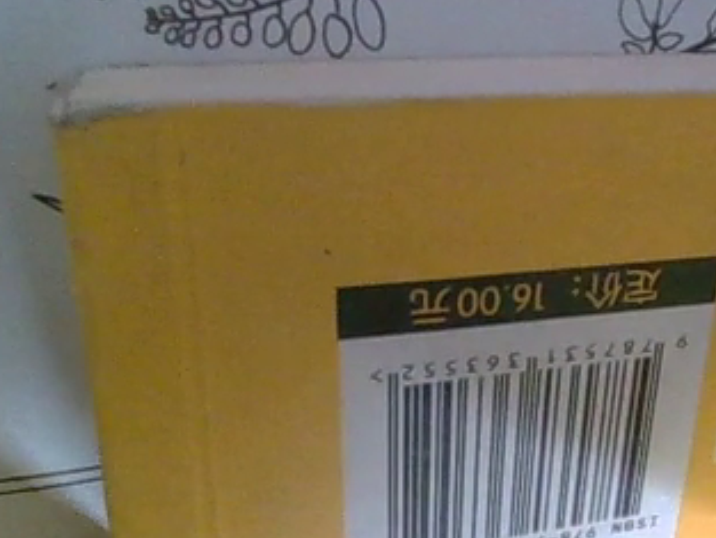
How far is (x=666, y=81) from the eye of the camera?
0.071 m

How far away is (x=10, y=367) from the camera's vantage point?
8.3 centimetres

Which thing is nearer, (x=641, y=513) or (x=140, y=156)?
(x=140, y=156)

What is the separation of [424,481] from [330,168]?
0.100 feet

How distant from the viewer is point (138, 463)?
75mm

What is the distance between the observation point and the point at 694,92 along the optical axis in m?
0.068

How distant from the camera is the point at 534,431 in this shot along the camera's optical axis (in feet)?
0.259

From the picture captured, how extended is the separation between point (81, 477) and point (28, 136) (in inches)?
1.31

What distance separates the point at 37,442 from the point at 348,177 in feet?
0.135

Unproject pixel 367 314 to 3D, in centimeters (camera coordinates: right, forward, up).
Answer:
(0.1, 7.2, -0.4)

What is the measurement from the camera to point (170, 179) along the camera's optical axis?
6.6 cm

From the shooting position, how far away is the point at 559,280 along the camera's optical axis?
73mm

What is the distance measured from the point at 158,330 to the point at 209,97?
18 millimetres

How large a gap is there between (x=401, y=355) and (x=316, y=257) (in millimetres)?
11

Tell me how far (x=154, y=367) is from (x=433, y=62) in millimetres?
34

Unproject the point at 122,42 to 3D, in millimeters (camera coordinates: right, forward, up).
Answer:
(-18, 74, 18)

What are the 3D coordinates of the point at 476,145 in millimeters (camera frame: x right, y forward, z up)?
(9, 67, 9)

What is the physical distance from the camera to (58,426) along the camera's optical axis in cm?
8.6

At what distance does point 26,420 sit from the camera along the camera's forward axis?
85 millimetres
